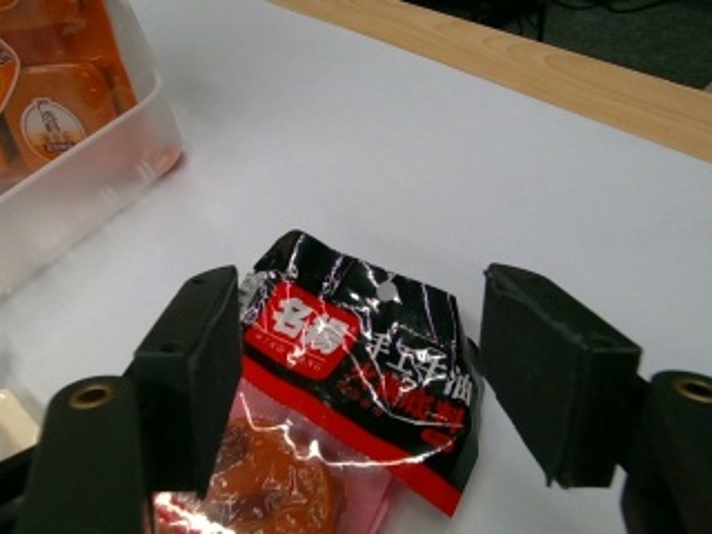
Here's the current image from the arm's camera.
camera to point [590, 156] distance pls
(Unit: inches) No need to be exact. 10 in
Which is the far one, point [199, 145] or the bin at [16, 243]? point [199, 145]
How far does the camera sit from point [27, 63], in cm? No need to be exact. 24 cm
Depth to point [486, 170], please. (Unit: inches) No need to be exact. 10 in
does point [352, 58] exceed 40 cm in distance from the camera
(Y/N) N
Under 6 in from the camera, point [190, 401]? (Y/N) Y
